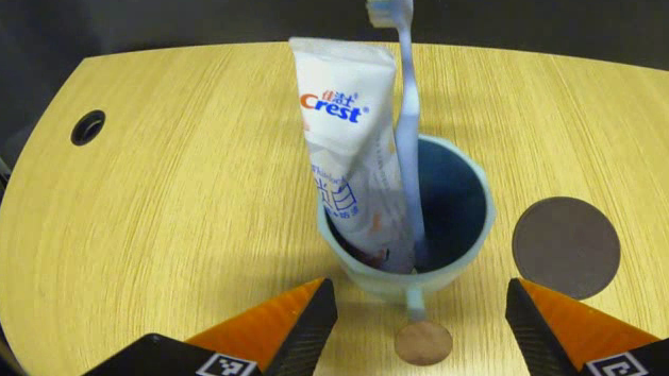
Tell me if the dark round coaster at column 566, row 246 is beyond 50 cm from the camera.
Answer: Nope.
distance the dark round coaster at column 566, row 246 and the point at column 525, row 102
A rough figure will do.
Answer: 18 cm.
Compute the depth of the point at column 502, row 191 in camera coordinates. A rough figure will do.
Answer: 27 cm.
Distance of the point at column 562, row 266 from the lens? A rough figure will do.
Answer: 23 cm.
